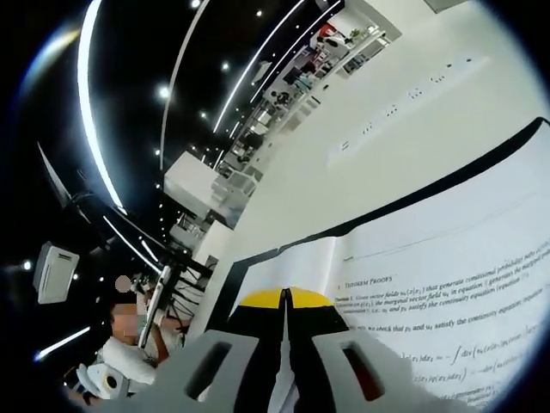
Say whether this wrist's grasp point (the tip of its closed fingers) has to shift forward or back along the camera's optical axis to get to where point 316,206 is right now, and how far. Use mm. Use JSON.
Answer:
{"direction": "forward", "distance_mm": 79}

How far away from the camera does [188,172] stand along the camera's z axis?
4138mm

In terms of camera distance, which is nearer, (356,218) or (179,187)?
(356,218)

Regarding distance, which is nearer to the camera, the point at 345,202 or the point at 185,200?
the point at 345,202

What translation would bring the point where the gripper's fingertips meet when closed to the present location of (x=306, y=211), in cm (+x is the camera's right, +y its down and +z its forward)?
(2.6, -6.1, 9.6)

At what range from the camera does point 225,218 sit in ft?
13.27

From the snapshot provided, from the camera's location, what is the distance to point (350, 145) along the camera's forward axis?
21.9cm

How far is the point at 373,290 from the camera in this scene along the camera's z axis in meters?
0.08

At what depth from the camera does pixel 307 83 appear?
13.421ft

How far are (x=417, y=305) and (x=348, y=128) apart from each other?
27.3cm

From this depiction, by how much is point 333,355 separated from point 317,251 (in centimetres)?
9.7

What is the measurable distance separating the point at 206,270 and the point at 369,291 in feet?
2.05

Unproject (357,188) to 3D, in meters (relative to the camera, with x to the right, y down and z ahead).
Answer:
(0.069, -0.020, 0.157)

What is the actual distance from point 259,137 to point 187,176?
210.3cm

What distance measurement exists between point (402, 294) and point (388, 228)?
0.04 m

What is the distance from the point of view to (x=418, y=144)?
0.11 meters

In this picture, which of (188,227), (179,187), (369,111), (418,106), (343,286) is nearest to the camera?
(343,286)

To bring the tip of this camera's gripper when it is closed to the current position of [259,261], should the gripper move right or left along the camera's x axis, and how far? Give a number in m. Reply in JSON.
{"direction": "left", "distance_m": 0.035}

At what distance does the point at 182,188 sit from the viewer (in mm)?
3904

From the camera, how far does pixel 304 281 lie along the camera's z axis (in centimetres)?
13.0

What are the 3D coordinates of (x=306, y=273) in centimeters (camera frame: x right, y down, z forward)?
(1.9, 4.9, 13.5)

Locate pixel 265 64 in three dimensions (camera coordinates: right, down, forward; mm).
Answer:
(-464, -4288, 4042)

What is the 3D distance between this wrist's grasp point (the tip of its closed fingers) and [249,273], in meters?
0.14

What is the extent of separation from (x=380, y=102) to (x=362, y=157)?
0.12 meters

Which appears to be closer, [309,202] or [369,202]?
[369,202]

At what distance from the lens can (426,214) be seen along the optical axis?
71 mm

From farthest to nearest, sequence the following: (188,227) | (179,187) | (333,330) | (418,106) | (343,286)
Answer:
(188,227) > (179,187) > (418,106) > (343,286) > (333,330)
